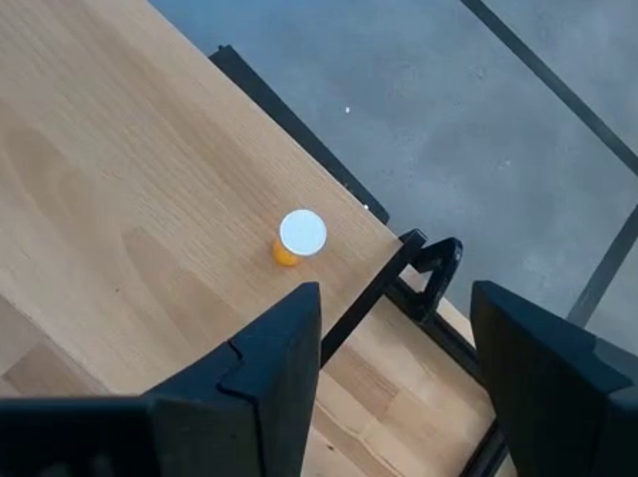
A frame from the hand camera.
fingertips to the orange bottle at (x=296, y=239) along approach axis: 14.2 cm
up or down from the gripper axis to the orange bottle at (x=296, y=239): down
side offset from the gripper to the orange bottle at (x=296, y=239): 4.6 cm to the left
